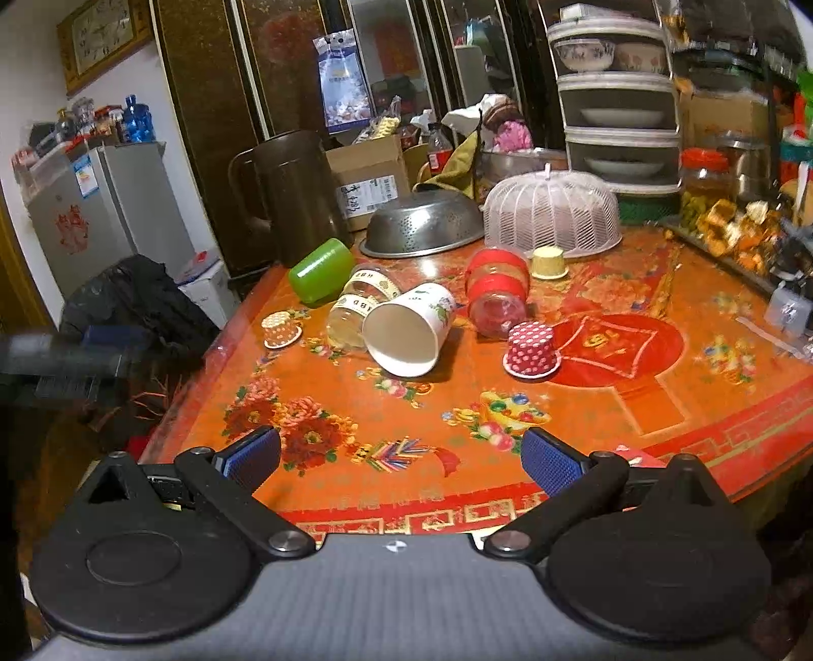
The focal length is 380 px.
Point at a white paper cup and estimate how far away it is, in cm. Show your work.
Position in the image: (409, 327)
Edge pixels: (369, 354), (453, 315)
Span in pixels = √((453 - 369)² + (354 - 315)²) = 93 px
Actual span ≈ 8.5 cm
Depth = focal length × actual span / span in pixels = 380 × 8.5 / 93 = 34.7 cm
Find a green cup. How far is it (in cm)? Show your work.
Position in the image: (320, 270)
Edge pixels: (297, 296), (351, 254)
Span in pixels = √((351 - 297)² + (296 - 254)²) = 68 px
Actual span ≈ 9.5 cm
Depth = focal length × actual span / span in pixels = 380 × 9.5 / 68 = 53.1 cm
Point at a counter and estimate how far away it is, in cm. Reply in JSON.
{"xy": [584, 407], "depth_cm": 26.6}
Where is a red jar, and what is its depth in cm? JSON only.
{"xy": [496, 291], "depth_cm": 33.5}
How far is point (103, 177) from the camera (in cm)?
100.4
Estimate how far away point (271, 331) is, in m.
0.44
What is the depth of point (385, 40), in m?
0.98
